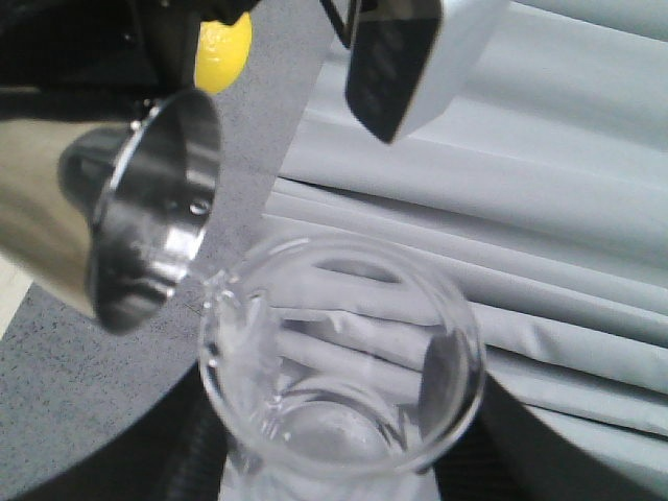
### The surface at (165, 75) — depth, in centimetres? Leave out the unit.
14.0

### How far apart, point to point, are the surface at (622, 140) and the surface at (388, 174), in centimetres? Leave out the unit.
32.1

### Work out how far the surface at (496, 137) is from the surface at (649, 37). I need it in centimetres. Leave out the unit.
23.6

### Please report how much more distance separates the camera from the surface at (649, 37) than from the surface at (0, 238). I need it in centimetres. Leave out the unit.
59.2

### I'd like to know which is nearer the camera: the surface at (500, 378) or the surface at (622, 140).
surface at (500, 378)

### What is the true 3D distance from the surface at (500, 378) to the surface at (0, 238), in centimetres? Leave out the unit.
52.5

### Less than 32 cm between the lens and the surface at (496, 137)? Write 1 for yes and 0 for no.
0

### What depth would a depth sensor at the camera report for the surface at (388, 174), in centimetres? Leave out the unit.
64.0

